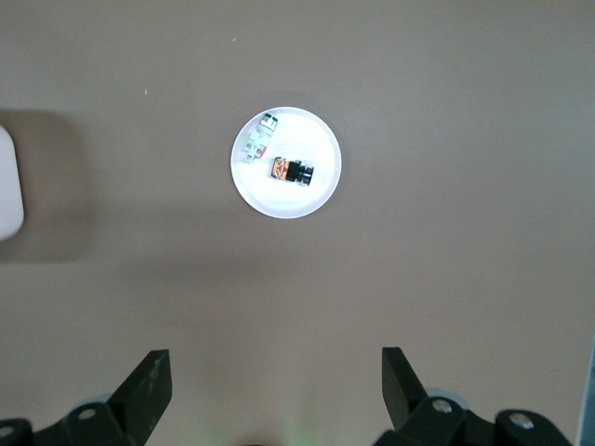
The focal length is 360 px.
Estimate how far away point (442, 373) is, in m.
0.698
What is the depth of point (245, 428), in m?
0.701
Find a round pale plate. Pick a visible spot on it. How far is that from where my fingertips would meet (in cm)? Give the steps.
Where the fingertips would meet: pixel (276, 355), depth ≈ 16.4 cm
Round pale plate: pixel (302, 137), depth ≈ 60.5 cm
Ahead = object depth - fingertip depth = 60.5 - 16.4 = 44.1 cm
Right of the fingertips ≈ 1.5 cm
Down from the fingertips ≈ -20.7 cm
Total distance = √(ahead² + right² + down²) = √(44.1² + 1.5² + (-20.7)²) = 48.7 cm
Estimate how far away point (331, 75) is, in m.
0.593
